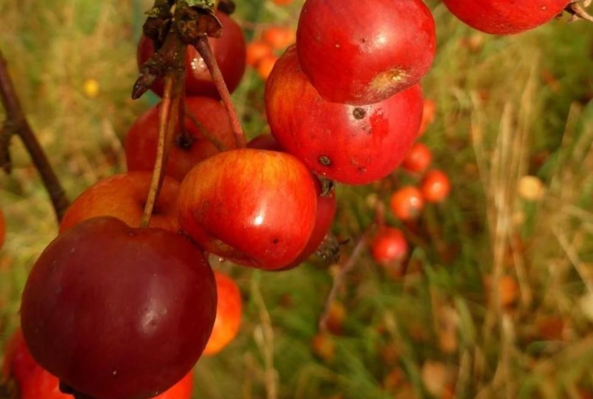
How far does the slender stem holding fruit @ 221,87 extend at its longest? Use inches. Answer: 1.1 inches
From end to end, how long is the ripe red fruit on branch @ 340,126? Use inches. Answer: 1.4 inches
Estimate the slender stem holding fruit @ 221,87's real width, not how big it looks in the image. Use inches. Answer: 0.1 inches
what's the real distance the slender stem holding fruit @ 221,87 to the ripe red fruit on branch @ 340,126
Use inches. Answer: 1.1 inches
